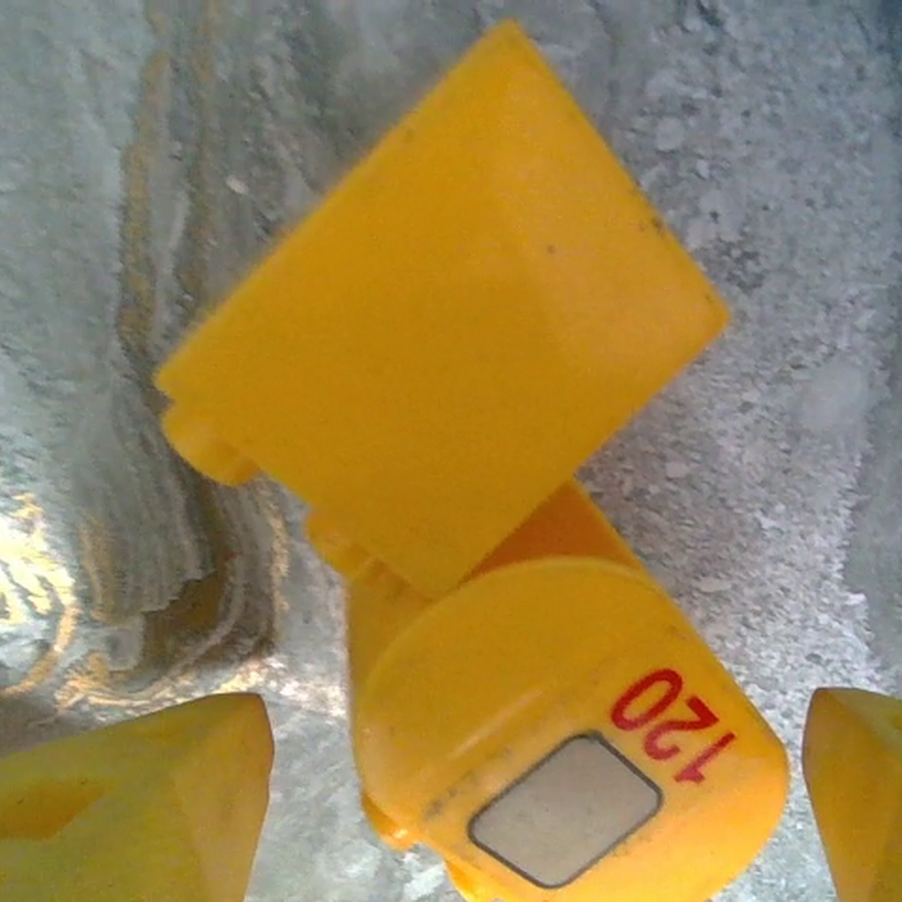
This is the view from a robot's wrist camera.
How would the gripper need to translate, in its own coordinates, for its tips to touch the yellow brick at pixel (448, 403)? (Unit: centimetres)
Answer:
0.7 cm to the left, then 4.9 cm up, then 1.1 cm back
